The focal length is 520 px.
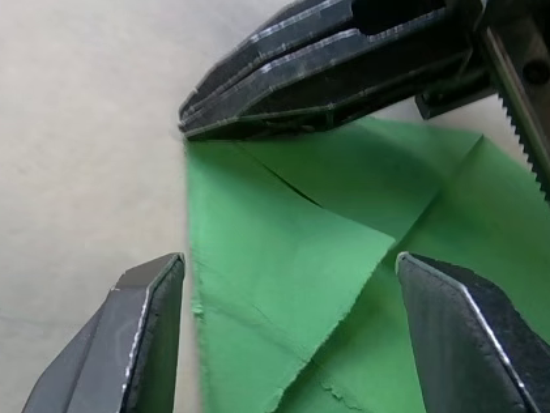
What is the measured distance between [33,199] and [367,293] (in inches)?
3.40

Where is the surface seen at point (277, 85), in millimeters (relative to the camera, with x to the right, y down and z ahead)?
(1, -29, 127)

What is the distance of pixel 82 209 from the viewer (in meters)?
0.12

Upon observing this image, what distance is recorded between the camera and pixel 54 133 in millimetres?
133

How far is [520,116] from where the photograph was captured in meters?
0.12

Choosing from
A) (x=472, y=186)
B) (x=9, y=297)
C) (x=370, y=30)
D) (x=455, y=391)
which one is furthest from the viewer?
(x=472, y=186)

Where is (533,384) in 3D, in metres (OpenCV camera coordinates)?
(0.031, 0.022, 0.062)

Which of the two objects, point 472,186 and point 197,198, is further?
point 472,186

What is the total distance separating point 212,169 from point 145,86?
32mm

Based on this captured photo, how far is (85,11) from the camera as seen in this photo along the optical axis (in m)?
0.16

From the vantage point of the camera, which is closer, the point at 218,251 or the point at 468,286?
the point at 468,286

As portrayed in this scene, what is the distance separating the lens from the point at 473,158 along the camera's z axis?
0.576ft

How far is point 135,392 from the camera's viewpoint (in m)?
0.06

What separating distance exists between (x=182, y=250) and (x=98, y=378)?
0.06 meters

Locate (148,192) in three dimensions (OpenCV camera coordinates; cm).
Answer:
(-3.2, -0.3, 13.1)

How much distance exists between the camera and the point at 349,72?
0.13 m

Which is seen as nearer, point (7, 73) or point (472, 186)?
point (7, 73)

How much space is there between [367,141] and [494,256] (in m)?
0.05

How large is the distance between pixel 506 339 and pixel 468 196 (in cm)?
10.6

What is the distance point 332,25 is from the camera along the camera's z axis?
128 millimetres

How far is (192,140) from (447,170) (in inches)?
3.26

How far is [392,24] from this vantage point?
13.3 centimetres

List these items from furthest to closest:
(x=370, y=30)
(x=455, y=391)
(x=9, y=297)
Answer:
1. (x=370, y=30)
2. (x=9, y=297)
3. (x=455, y=391)
